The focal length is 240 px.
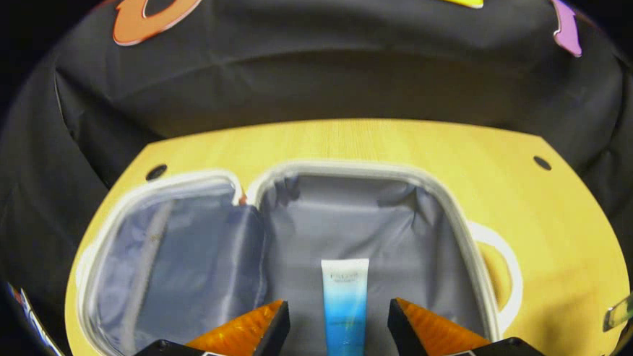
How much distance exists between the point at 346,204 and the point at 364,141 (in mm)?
174

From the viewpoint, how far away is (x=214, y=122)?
0.434 meters

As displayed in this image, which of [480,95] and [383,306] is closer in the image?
[383,306]

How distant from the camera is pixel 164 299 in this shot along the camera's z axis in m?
0.158

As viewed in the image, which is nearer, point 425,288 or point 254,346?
point 254,346

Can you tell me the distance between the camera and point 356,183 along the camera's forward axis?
0.253 m

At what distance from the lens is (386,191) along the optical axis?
0.253 metres

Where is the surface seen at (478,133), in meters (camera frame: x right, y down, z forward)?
(0.349, -0.125, 0.405)

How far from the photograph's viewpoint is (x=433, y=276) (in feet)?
0.595

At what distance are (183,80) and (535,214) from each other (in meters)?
0.679

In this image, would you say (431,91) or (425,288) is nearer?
(425,288)

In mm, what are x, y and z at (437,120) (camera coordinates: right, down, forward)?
(248, -147, 421)

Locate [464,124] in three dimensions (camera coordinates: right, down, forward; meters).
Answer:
(0.323, -0.149, 0.422)

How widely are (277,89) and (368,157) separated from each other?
21.8 cm

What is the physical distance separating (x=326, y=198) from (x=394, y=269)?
123mm

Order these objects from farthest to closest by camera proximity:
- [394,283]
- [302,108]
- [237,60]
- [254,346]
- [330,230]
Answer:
[302,108] → [237,60] → [330,230] → [394,283] → [254,346]

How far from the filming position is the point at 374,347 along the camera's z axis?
0.143 metres

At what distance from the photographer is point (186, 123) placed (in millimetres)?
430

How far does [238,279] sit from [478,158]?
1.397 ft

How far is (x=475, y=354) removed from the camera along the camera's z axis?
43 mm

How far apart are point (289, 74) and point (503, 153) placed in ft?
1.474

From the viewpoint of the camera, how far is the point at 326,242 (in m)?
0.239

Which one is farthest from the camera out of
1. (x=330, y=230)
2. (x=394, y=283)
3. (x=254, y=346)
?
(x=330, y=230)
